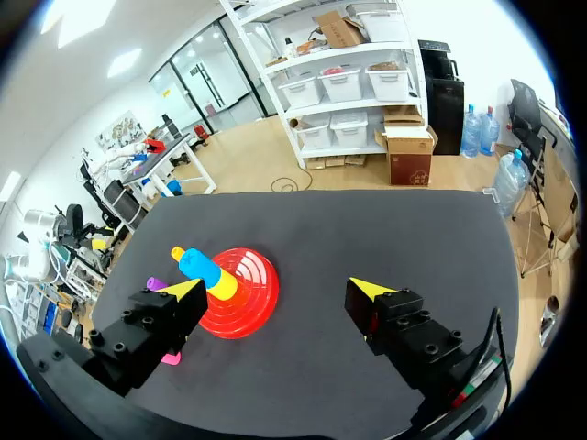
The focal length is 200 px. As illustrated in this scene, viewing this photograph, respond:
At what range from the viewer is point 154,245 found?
547 millimetres

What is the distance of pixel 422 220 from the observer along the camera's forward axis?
27.9 cm

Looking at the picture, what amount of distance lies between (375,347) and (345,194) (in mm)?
350

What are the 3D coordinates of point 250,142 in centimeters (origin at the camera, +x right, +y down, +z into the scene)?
(-50.1, -112.1, 286.8)

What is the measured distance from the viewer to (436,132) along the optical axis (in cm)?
117.1

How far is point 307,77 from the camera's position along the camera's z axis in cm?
125.2

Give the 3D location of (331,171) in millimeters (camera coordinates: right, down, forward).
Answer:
(431, -376, 1662)

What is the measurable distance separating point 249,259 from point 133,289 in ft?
1.474

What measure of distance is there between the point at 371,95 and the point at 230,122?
12.857 feet

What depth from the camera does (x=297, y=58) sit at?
1.043m

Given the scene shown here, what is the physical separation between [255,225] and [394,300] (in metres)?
0.374

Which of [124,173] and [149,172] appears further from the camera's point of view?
[124,173]

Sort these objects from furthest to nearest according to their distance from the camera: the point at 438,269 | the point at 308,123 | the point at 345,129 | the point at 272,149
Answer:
1. the point at 272,149
2. the point at 308,123
3. the point at 345,129
4. the point at 438,269

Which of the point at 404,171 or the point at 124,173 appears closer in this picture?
the point at 404,171

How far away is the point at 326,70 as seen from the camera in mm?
1218

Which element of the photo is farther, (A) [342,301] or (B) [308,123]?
(B) [308,123]

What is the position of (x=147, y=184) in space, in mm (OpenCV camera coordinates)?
(-2571, -559, 3001)

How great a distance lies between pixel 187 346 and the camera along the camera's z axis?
10.83 inches

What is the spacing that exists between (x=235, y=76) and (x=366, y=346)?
5.021m

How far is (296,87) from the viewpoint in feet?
4.098

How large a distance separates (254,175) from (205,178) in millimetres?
708

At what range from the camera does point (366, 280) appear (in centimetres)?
26.1

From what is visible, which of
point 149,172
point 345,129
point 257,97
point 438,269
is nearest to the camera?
point 438,269
